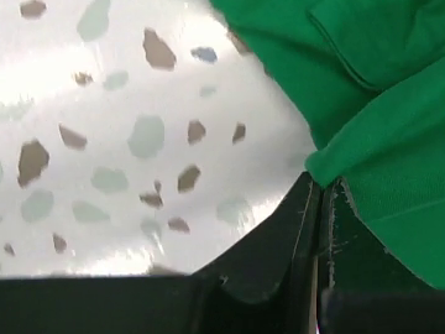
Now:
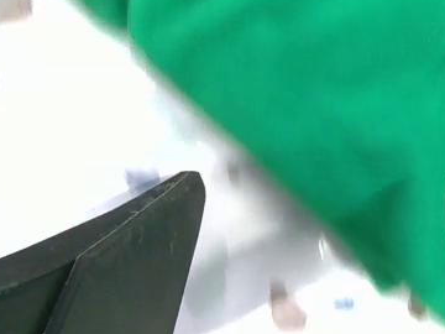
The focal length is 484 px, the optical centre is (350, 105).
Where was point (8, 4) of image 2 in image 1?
out of view
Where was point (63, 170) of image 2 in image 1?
out of view
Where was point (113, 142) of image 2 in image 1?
out of view
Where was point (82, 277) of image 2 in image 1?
on the gripper
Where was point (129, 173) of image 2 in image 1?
out of view
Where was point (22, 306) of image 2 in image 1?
on the gripper
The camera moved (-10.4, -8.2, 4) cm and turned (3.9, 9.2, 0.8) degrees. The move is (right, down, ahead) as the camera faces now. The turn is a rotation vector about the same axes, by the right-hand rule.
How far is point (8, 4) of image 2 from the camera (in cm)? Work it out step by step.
Match in image 1: out of view, so can't triangulate
Depth ≈ 13.8 cm
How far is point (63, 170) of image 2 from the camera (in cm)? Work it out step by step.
Match in image 1: out of view, so can't triangulate
Depth ≈ 14.3 cm
